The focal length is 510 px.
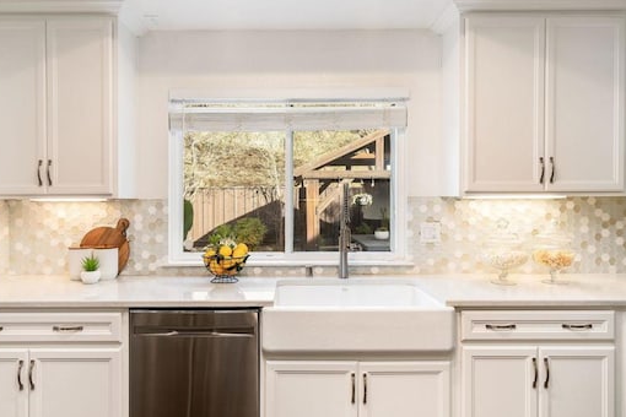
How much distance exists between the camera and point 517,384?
2.25 m

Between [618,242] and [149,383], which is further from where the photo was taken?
[618,242]

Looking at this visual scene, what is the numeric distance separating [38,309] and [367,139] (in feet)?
6.45

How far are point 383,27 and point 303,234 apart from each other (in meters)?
1.28

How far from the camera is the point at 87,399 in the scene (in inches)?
86.0

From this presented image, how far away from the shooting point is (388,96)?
2.93 m

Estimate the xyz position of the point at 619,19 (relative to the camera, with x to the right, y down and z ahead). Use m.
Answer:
(1.54, -0.95, 2.62)

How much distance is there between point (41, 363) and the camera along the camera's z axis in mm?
2172

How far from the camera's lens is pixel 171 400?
219 centimetres

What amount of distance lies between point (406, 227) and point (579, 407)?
1.22 metres

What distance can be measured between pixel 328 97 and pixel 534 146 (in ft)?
3.70

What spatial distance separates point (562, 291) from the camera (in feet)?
8.08

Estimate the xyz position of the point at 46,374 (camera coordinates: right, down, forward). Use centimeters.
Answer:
(-118, 73, 217)

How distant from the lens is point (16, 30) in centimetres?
253

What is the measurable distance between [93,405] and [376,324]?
1297mm

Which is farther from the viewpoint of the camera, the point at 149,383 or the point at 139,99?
the point at 139,99

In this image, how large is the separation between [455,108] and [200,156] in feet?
4.87

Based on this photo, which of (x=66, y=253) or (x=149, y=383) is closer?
(x=149, y=383)

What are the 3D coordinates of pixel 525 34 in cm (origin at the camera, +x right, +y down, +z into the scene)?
(107, -87, 260)

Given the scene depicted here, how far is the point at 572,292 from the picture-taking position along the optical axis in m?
2.43

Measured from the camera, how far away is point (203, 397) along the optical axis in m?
2.19
